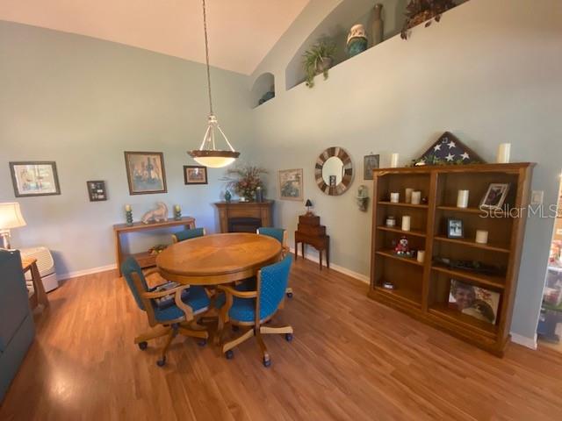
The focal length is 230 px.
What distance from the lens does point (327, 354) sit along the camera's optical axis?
2023mm

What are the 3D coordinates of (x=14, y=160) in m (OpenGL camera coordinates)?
(-3.79, 0.72, -3.27)

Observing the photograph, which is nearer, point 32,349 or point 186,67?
point 32,349

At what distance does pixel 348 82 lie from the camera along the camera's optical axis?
322cm

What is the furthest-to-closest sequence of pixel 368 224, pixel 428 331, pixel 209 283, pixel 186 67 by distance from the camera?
pixel 186 67
pixel 368 224
pixel 428 331
pixel 209 283

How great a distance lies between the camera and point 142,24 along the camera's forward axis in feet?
11.6

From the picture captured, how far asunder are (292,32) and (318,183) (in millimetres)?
2626

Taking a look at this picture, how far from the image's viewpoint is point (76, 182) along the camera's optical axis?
3668 mm

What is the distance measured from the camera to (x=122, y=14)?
3334mm

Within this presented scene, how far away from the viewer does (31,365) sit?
197 cm

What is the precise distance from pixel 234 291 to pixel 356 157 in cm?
247

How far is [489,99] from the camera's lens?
2.07 m

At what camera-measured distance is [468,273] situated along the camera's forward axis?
217 centimetres

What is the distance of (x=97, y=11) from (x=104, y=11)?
0.10 metres

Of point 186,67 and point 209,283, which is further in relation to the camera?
point 186,67

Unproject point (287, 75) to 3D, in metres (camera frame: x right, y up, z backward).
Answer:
(0.12, 2.47, -4.22)

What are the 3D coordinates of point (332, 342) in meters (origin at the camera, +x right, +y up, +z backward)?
(0.49, -1.25, -2.17)

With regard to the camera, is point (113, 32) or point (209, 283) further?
point (113, 32)

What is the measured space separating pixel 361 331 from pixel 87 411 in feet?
7.38

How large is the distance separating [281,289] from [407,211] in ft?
6.06

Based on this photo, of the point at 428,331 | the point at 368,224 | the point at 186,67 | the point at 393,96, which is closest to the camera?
the point at 428,331

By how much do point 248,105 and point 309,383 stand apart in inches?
205

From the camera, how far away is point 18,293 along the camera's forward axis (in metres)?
2.09
